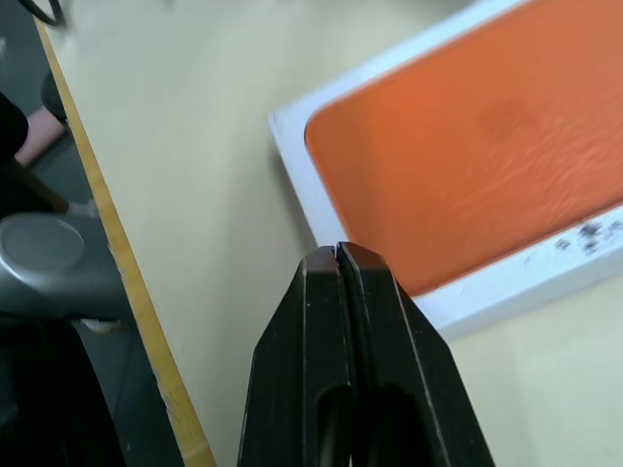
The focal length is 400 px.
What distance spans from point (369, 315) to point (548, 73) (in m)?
0.092

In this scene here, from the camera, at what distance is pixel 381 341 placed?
6.1 cm

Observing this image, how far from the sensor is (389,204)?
10.7 centimetres

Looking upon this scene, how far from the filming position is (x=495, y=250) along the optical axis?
0.317 feet

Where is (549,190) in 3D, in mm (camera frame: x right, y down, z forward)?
(59, -11, 98)

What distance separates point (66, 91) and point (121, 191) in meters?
0.094

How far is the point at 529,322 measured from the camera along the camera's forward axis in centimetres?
11.0

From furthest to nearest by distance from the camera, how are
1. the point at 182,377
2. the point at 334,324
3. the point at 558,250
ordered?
the point at 182,377
the point at 558,250
the point at 334,324

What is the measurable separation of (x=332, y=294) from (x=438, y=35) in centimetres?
10.4

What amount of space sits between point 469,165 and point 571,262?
0.111ft

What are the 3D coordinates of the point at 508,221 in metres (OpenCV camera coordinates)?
(0.048, -0.003, 0.098)

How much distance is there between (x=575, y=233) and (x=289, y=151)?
3.20 inches

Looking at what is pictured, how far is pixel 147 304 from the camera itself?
0.154m

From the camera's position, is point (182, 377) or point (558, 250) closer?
point (558, 250)

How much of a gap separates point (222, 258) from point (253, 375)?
9.7 centimetres

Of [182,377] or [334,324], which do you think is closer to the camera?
[334,324]

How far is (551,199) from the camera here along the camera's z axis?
97 mm

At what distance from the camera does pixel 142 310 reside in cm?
15.3

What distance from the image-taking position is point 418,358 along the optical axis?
6.1 centimetres

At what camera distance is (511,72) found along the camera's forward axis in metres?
0.112

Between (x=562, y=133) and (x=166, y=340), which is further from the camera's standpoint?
(x=166, y=340)

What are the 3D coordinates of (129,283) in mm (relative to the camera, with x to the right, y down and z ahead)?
(-73, 20, 160)

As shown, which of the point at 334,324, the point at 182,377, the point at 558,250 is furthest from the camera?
the point at 182,377
